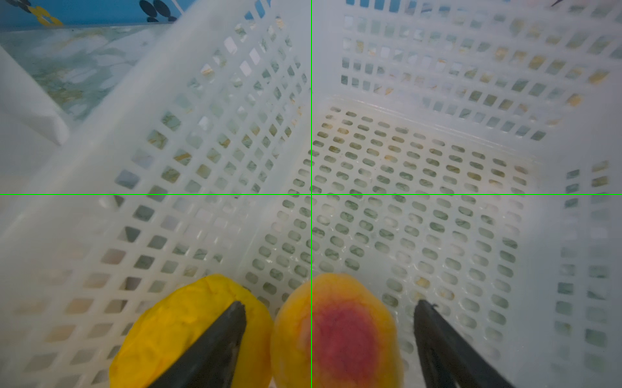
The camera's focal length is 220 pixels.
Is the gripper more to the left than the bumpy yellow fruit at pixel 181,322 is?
no
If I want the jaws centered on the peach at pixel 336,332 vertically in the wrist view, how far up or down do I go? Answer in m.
down 0.003m
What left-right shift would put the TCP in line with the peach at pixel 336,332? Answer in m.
right 0.004m
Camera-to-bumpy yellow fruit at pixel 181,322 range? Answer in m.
approximately 0.092m
